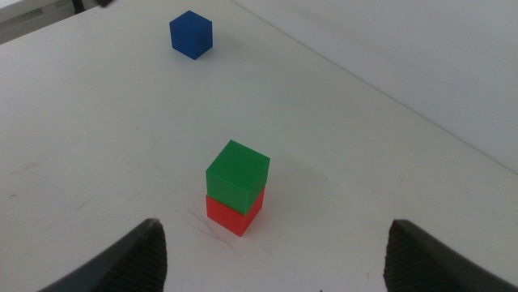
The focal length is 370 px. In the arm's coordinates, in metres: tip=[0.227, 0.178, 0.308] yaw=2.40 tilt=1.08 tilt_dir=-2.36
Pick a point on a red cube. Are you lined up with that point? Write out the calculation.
Red cube: pixel (233, 214)
Going straight down, the gripper lands: below the image
Offset right in the image ≈ -0.012 m
Offset up in the image ≈ 0.158 m
Image right, in the arm's axes = (cos(yaw), sin(yaw)) = (cos(2.40), sin(2.40)) = (-0.737, 0.675)
Image up, in the arm's axes = (-sin(yaw), cos(yaw)) = (-0.675, -0.737)
Move = offset right × image right + offset up × image up = -0.012 × (-0.737, 0.675) + 0.158 × (-0.675, -0.737) = (-0.098, -0.125) m
Goal = tip + move = (0.227, 0.178) + (-0.098, -0.125) = (0.129, 0.053) m
Distance to move = √((-0.098)² + (-0.125)²) = 0.159 m
Lined up (within 0.02 m)? 0.159 ≥ 0.02, so no
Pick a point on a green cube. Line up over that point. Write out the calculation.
Green cube: pixel (236, 176)
Going straight down, the gripper lands: below the image
Offset right in the image ≈ -0.012 m
Offset up in the image ≈ 0.170 m
Image right, in the arm's axes = (cos(yaw), sin(yaw)) = (cos(2.40), sin(2.40)) = (-0.737, 0.675)
Image up, in the arm's axes = (-sin(yaw), cos(yaw)) = (-0.675, -0.737)
Move = offset right × image right + offset up × image up = -0.012 × (-0.737, 0.675) + 0.170 × (-0.675, -0.737) = (-0.106, -0.133) m
Goal = tip + move = (0.227, 0.178) + (-0.106, -0.133) = (0.121, 0.045) m
Distance to move = √((-0.106)² + (-0.133)²) = 0.170 m
Lined up before the move (within 0.02 m)? 0.170 ≥ 0.02, so no
